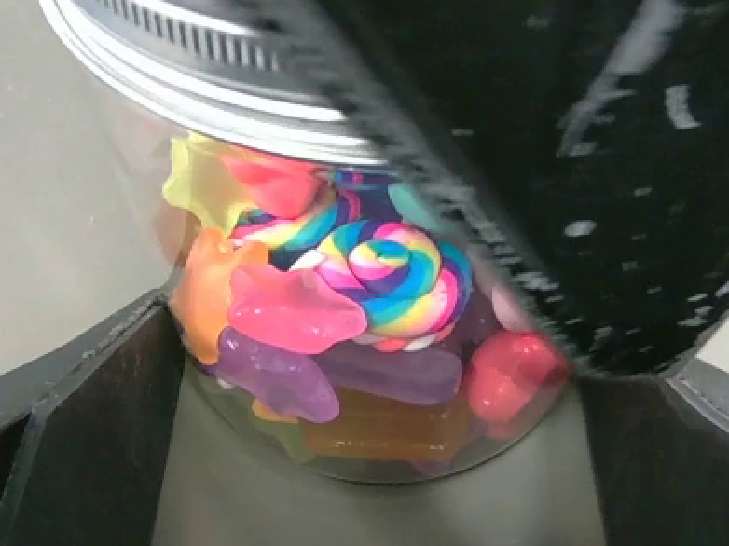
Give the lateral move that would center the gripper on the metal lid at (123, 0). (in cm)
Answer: 2.3 cm to the left, roughly.
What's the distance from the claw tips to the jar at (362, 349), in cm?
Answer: Around 4.3 cm to the jar at (362, 349).
